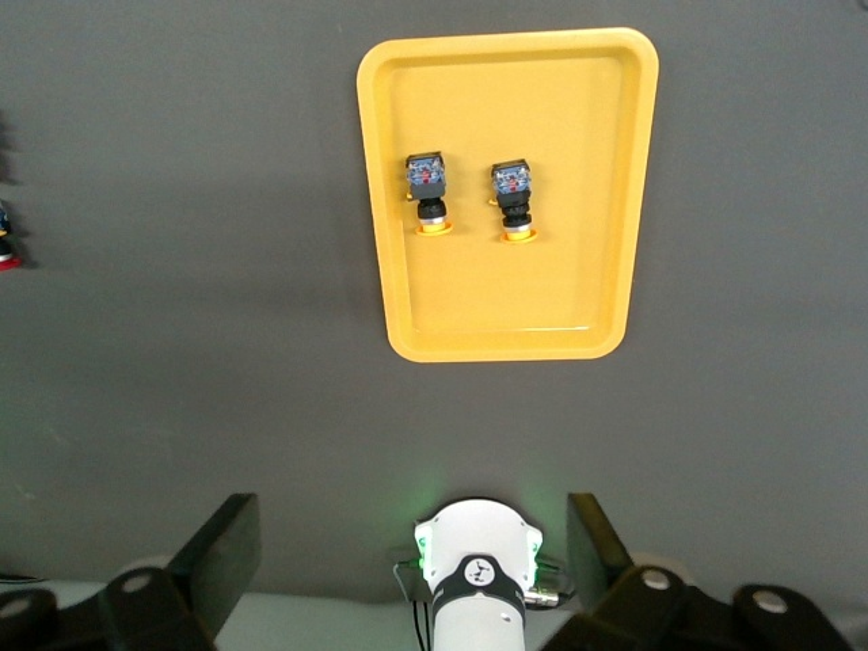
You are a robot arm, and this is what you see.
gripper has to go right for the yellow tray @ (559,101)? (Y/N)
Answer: Y
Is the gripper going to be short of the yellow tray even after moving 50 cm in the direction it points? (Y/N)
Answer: N
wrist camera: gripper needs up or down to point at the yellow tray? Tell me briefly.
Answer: Shift up.
